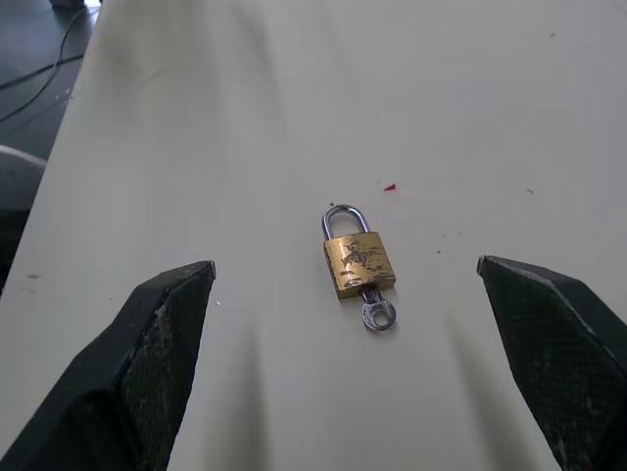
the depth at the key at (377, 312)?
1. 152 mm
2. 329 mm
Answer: 1.
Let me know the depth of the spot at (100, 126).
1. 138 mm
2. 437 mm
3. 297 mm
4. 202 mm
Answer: 4.
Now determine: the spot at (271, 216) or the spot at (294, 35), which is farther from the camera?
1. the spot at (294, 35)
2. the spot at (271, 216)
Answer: 1.
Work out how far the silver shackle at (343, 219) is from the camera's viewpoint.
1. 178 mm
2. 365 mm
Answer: 1.
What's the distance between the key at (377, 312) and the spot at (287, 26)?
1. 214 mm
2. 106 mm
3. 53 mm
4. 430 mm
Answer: 1.
